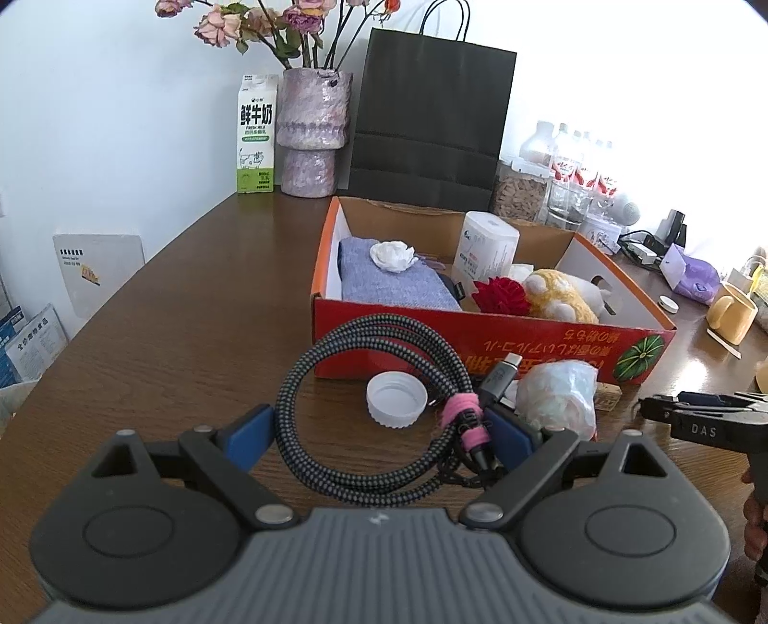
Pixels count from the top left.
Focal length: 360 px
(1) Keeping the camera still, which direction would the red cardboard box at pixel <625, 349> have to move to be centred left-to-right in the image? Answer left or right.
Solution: left
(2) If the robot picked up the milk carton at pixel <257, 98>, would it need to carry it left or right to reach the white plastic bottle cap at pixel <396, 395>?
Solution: right
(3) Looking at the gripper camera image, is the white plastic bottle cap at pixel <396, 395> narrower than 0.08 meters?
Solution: Yes.
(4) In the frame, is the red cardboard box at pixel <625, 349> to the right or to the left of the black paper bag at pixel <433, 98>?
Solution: right
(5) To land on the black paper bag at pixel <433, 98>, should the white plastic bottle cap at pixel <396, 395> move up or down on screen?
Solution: up
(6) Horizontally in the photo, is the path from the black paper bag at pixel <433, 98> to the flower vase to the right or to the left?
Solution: left
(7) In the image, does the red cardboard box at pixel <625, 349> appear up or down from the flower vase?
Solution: down
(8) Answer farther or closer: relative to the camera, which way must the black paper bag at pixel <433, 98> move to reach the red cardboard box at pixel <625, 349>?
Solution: closer
